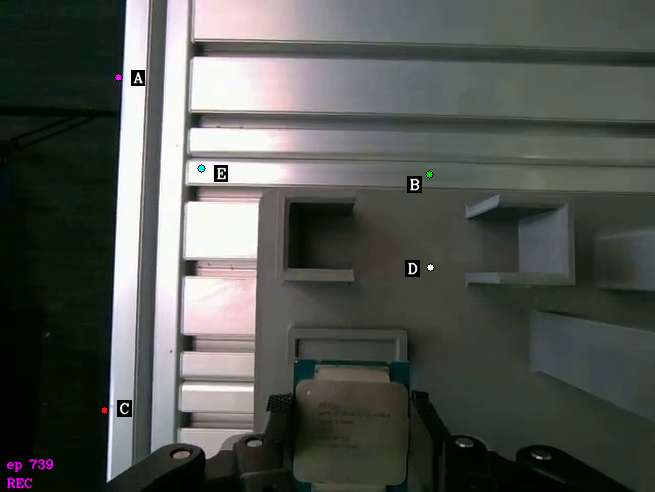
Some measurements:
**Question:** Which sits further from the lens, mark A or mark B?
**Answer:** mark A

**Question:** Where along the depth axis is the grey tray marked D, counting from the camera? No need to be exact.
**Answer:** 0.21 meters

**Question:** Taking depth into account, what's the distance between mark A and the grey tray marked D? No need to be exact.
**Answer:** 1.17 meters

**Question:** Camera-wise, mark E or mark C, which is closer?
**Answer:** mark E

